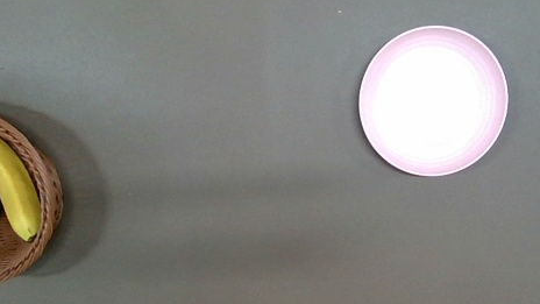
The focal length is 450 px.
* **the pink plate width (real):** 7.8 inches
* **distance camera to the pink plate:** 24.0 inches
